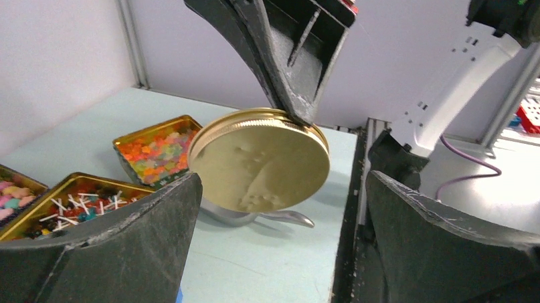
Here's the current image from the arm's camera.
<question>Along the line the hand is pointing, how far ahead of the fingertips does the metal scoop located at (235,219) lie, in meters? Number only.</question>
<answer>0.128</answer>
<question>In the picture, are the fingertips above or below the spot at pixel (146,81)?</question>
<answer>below</answer>
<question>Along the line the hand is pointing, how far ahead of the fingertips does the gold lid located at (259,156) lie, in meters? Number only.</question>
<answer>0.014</answer>
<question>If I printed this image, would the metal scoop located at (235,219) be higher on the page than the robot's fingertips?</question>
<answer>no</answer>
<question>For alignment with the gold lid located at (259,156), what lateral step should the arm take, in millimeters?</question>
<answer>12 left</answer>
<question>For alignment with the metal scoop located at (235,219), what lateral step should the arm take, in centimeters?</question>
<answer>8.2 left</answer>
